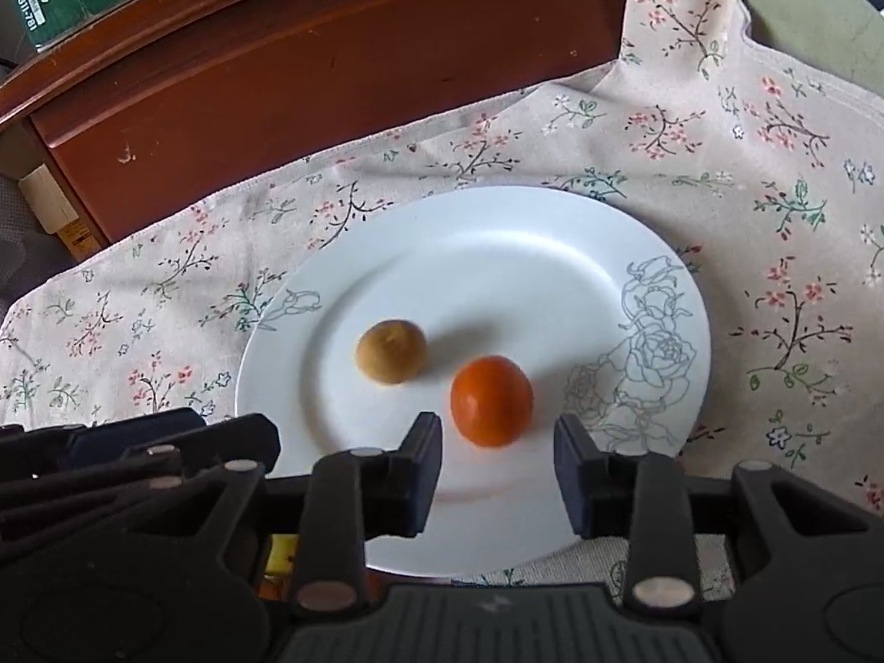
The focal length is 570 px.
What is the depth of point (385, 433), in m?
0.223
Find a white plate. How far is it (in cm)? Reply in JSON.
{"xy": [550, 279], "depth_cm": 26.7}
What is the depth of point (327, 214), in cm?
33.4
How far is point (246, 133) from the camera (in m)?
0.351
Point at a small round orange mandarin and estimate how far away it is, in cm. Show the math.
Position in the image: (491, 391)
Opposite edges: (492, 356), (492, 447)
Apparent size = 447 - 356 = 91 px
True size ~ 3.3 cm
Depth = focal length * true size / apparent size = 570 * 3.3 / 91 = 20.7 cm
